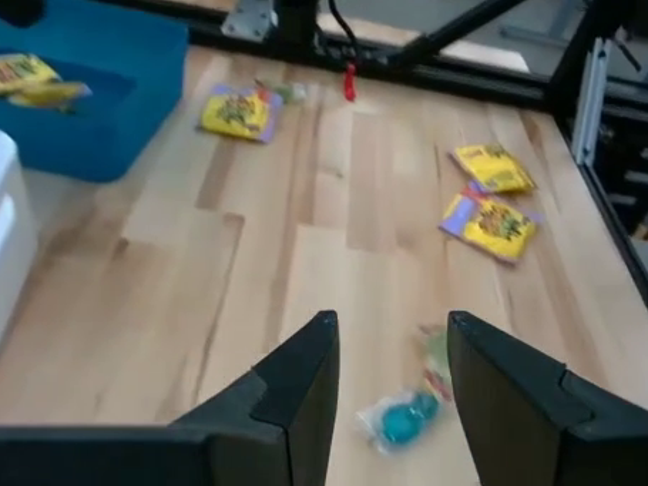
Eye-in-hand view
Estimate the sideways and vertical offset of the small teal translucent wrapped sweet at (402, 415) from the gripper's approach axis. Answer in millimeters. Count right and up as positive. 20, -141
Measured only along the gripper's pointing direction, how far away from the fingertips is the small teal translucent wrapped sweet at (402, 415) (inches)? 5.5
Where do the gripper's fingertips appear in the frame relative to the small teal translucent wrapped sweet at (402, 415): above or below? above
